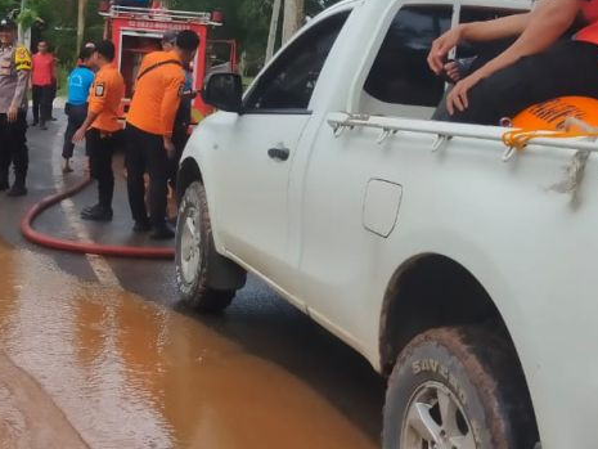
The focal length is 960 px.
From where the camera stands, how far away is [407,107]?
4645 mm

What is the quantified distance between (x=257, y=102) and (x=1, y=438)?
2481 millimetres

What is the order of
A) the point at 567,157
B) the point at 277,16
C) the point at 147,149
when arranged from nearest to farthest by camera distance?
the point at 567,157 < the point at 147,149 < the point at 277,16

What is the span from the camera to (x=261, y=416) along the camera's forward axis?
435cm

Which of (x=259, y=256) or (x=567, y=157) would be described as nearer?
(x=567, y=157)

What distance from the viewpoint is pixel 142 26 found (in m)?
15.4

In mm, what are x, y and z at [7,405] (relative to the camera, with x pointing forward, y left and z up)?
(4112, 1272, -793)

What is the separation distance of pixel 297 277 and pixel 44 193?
21.8ft

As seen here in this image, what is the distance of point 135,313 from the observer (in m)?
5.92

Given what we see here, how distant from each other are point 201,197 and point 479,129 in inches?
123

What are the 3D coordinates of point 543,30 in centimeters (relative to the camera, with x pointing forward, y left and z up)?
(330, -81, 65)

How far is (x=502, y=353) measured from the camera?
275 centimetres

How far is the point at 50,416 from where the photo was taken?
159 inches

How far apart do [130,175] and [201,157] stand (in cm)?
263

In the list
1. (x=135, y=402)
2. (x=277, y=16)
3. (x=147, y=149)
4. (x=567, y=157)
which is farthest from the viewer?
(x=277, y=16)

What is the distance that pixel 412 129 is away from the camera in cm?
325

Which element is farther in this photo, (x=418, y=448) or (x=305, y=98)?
(x=305, y=98)

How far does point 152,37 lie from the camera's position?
50.8 feet

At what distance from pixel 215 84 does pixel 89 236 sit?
3.41 metres

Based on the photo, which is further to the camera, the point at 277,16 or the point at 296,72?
the point at 277,16

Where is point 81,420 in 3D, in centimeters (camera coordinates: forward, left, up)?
(408, 93, -84)

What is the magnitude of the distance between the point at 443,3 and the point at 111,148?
16.7 ft

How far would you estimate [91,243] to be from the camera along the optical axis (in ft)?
24.9
